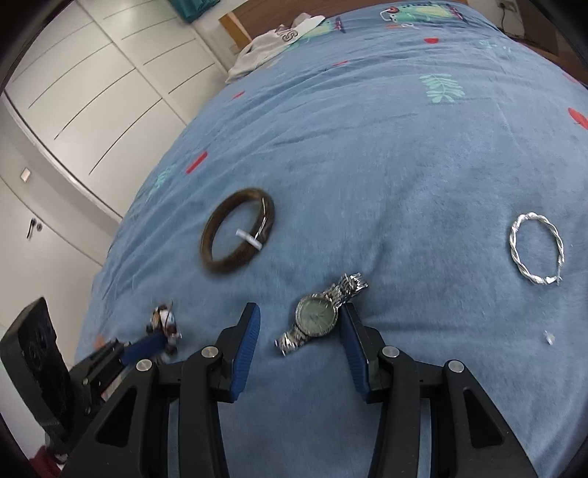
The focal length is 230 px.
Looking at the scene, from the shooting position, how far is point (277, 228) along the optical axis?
149 mm

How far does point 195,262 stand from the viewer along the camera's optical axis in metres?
0.179

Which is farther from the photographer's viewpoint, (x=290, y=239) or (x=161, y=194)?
(x=161, y=194)

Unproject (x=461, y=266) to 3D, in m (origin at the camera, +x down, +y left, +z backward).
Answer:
(0.008, -0.075, -0.086)

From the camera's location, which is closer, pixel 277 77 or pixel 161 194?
pixel 161 194

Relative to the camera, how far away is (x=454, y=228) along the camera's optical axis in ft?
0.312

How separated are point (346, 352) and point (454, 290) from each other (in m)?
0.056

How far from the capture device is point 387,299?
97mm

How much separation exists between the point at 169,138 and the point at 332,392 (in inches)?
55.01

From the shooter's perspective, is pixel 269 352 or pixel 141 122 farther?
pixel 141 122

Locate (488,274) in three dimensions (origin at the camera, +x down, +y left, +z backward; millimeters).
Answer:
(11, -87, -77)

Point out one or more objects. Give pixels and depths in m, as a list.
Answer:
- bed (368, 147): 0.151 m

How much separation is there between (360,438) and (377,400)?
31mm

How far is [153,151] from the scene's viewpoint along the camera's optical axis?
951 mm

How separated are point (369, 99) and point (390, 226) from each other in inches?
6.65

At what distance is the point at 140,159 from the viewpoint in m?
0.886

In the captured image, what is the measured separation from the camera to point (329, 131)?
18.3 centimetres

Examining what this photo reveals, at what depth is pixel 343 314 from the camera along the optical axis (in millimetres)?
100
